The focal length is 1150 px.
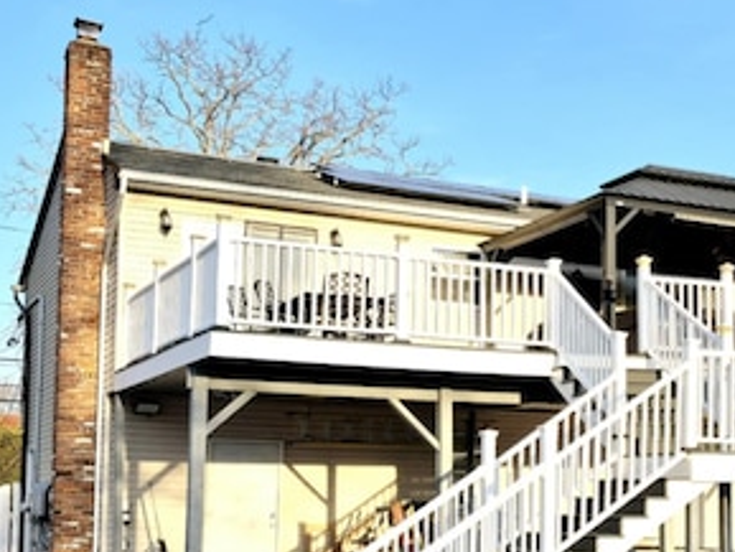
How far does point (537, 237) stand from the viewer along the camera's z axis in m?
14.4

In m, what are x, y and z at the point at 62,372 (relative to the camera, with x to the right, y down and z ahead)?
(-3.88, 1.27, 15.19)

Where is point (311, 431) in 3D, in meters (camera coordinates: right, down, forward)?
(-0.72, 2.03, 15.04)

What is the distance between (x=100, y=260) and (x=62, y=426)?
2210mm

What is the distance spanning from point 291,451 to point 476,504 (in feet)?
16.9

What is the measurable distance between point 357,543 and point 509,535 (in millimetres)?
5244

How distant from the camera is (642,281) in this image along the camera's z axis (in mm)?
12227

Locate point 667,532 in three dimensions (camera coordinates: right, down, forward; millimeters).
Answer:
(3076, 2627, 11347)

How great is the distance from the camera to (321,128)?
3304 cm

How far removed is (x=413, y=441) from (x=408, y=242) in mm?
2686

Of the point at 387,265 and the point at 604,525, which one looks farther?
the point at 387,265

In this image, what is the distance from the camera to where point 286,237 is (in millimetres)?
15218

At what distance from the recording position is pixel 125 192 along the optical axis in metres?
14.7

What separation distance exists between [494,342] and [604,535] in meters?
3.08

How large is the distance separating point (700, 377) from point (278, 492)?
640 centimetres

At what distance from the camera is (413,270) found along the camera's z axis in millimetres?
12361

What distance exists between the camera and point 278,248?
11.5 metres

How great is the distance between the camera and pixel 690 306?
12738 millimetres

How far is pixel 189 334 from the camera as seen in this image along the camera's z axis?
11.8 meters
